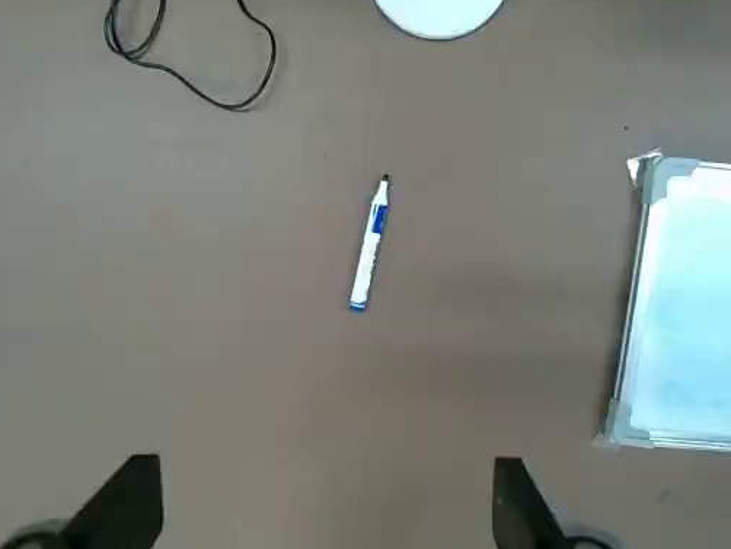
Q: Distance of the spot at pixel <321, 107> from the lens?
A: 21.6 inches.
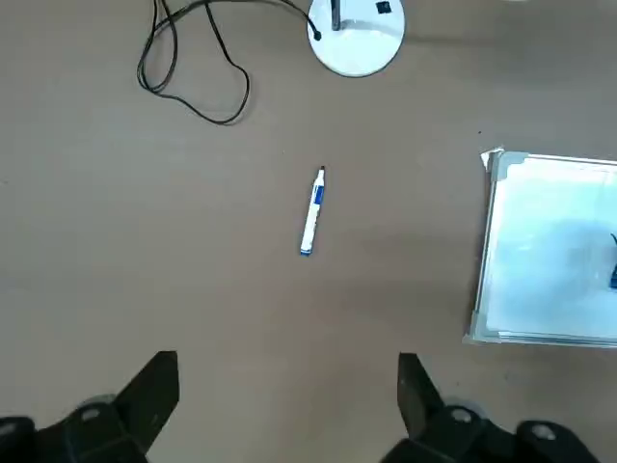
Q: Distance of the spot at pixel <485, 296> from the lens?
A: 22.7 inches.
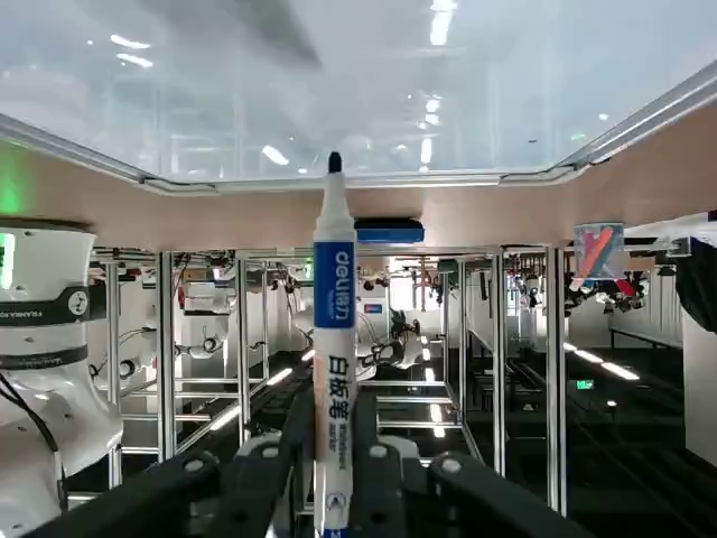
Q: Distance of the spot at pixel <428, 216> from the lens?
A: 23.9 inches.
